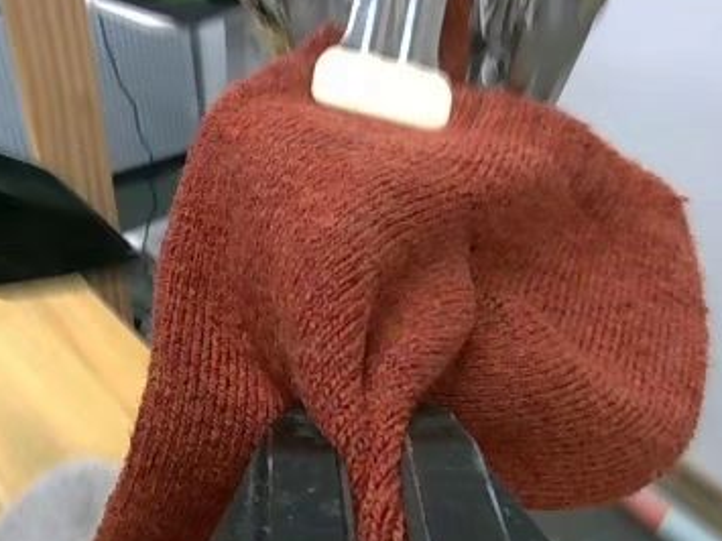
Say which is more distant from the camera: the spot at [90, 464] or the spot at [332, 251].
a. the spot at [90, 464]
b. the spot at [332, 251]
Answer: a
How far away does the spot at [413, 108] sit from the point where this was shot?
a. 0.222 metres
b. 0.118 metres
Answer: b
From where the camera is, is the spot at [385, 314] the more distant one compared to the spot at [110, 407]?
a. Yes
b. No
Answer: b
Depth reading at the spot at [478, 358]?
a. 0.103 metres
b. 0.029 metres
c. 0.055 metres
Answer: a
